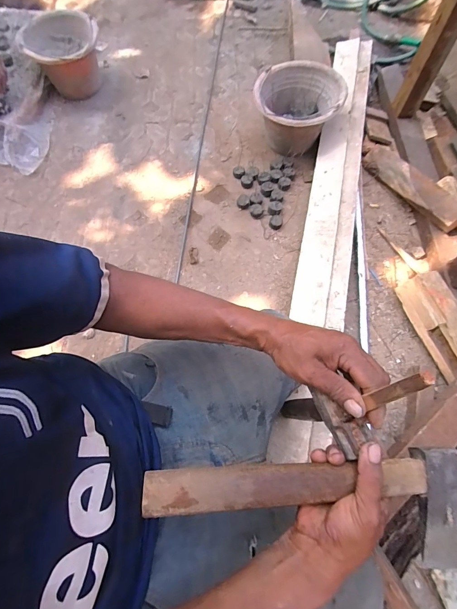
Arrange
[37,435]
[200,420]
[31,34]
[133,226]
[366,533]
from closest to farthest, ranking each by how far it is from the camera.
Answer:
[37,435] < [366,533] < [200,420] < [133,226] < [31,34]

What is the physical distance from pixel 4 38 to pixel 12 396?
1.446m

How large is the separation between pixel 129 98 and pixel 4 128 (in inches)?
15.67

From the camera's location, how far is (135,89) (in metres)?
1.066

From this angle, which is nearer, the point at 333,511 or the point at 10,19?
the point at 333,511

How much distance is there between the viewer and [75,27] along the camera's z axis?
0.985 m

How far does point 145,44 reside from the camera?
3.830 ft

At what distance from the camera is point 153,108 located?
1053 mm

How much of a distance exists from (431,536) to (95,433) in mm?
344

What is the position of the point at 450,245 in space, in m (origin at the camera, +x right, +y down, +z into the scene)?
(0.543, -0.146, 0.782)

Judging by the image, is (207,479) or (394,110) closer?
(207,479)

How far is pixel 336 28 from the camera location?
3.922 feet

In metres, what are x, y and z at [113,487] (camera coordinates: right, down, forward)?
(-0.106, 0.168, 0.296)

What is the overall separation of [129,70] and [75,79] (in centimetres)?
22.4

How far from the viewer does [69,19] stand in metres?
0.967

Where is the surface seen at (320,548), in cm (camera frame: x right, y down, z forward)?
(8.7, 23.2, 31.2)

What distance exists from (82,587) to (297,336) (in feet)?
0.922

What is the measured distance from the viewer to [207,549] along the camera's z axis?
1.281 ft

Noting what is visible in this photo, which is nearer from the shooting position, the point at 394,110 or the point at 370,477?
the point at 370,477

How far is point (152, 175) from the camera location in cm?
93.7

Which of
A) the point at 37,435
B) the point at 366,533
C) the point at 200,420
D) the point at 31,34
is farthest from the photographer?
the point at 31,34

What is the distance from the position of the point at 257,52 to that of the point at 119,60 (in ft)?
1.682

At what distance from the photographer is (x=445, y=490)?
0.334 m
